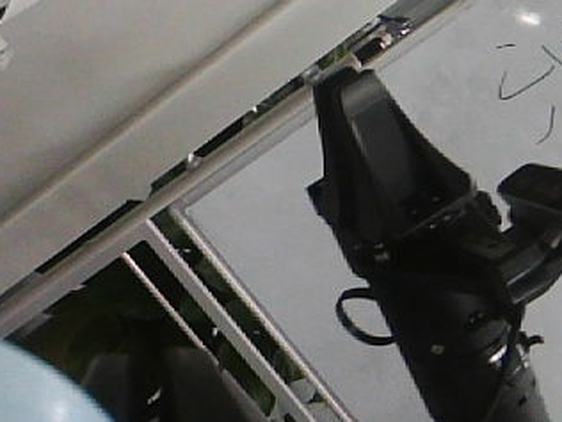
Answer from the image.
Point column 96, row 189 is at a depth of 55.8 in.
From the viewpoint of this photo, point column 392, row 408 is 48.2 in away.
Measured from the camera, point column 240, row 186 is 45.2 in away.
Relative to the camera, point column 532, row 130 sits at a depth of 44.6 in.
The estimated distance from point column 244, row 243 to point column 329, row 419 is 10.6 in.
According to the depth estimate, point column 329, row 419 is 48.0 in from the camera.
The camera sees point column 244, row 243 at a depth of 45.9 in.
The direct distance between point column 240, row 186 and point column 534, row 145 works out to 14.3 in.
